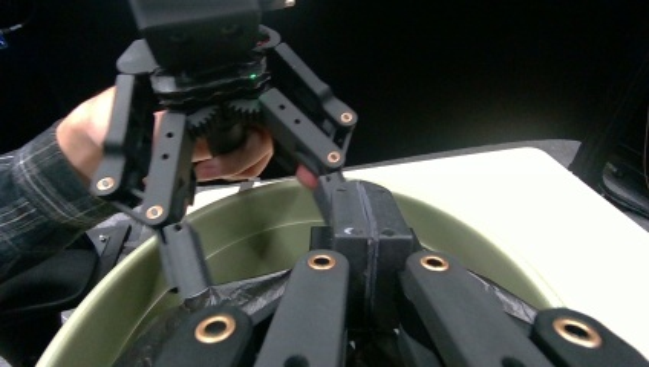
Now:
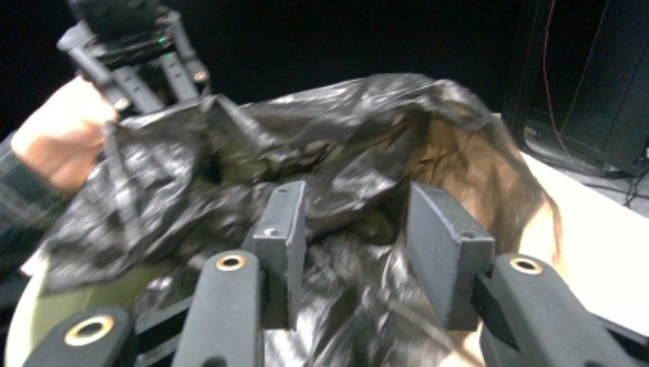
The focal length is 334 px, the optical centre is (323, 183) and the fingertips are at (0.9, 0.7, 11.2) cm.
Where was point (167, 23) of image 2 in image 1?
[265, 50]
